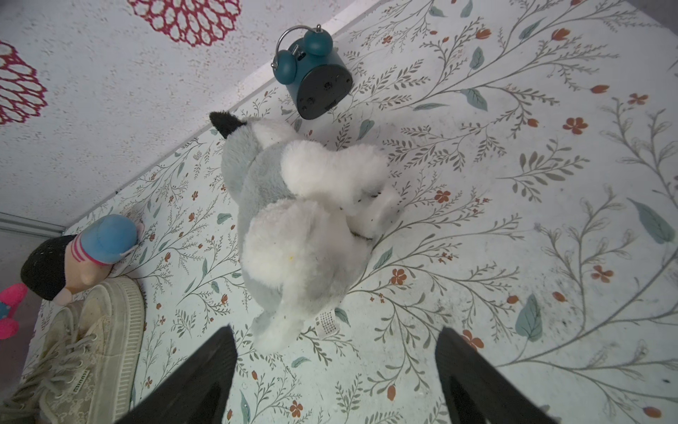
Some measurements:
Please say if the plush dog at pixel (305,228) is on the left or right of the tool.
Looks like left.

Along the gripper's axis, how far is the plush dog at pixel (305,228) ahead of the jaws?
7.5 cm or so.

